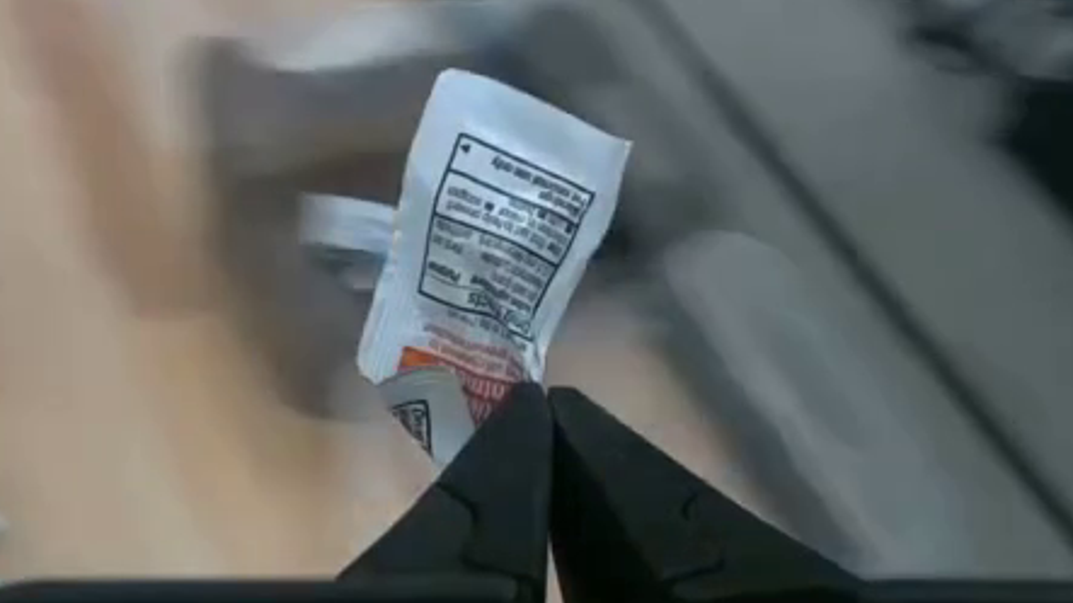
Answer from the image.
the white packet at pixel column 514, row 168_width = 2.9 cm
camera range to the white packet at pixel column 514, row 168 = 11.4 cm
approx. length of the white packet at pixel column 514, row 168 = 4.3 cm
